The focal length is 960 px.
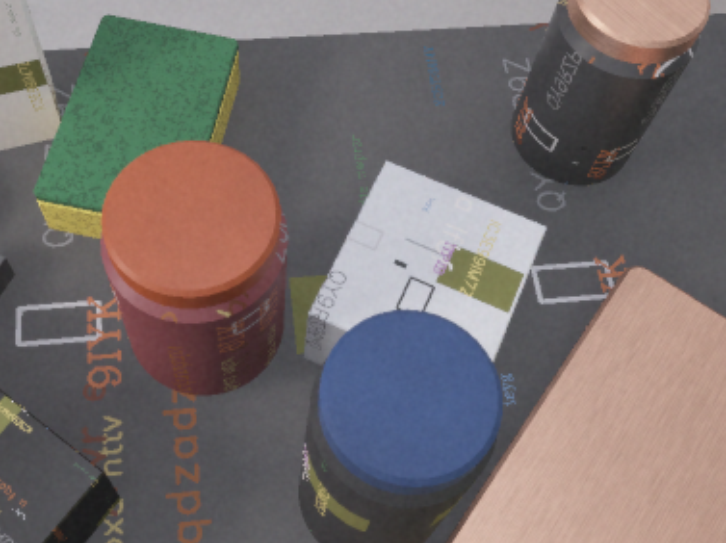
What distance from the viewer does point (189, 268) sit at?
0.36 metres

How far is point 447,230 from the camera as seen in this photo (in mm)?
440

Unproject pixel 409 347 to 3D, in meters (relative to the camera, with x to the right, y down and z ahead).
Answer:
(0.015, 0.025, 0.315)

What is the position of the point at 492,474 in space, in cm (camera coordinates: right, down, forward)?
(5.8, 9.1, 44.0)

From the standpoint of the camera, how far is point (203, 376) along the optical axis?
42.3 cm

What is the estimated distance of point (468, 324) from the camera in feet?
1.38

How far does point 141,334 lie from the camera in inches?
15.60

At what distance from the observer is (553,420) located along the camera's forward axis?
45.2 centimetres

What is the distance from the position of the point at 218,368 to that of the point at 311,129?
0.536 feet

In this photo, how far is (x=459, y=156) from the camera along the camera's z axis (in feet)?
1.72

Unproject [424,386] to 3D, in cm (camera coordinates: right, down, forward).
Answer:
(2.0, 3.6, 31.0)

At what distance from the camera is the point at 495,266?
17.09 inches

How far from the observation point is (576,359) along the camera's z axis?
0.47m
